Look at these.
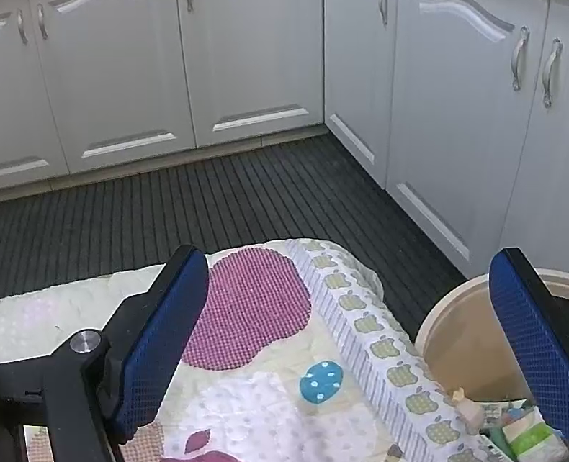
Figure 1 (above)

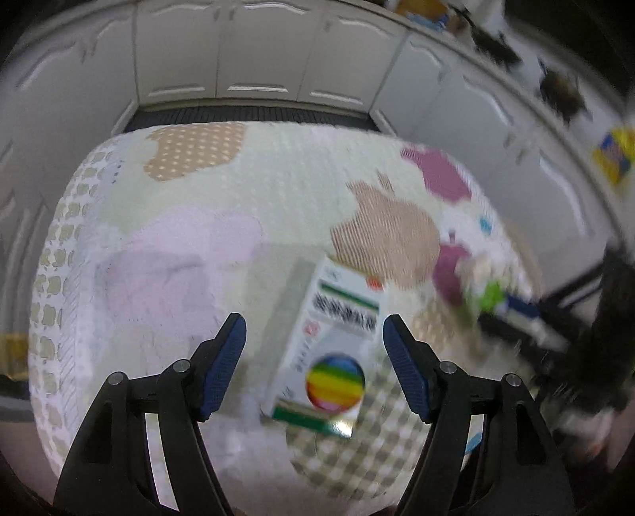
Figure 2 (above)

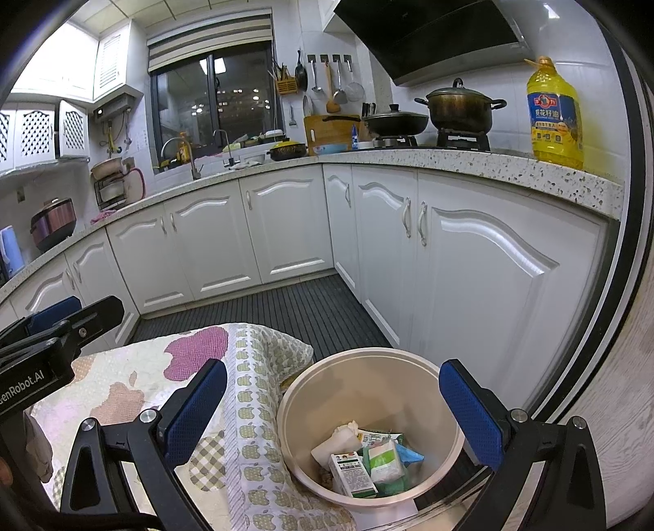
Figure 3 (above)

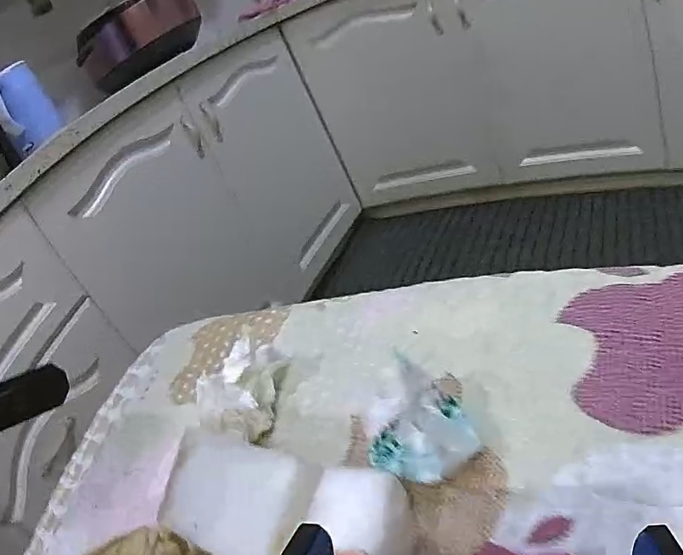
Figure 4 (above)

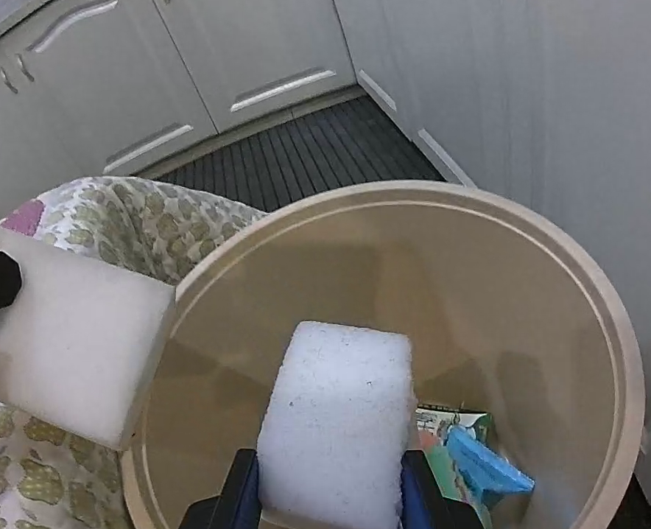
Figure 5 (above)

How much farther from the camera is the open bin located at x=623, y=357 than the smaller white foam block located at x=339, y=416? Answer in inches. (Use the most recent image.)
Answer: 2.2 inches
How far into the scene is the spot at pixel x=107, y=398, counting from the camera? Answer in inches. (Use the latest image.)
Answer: 5.2 inches
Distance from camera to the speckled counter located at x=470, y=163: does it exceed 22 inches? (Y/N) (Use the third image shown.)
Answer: N
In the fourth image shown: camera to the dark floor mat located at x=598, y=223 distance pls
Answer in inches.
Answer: 46.6 inches
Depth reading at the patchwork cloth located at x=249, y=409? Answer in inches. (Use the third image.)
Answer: 10.3 inches
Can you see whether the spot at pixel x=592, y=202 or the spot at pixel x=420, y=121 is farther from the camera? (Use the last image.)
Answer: The spot at pixel x=420, y=121
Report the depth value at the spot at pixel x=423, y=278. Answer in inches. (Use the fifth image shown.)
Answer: 12.7 inches
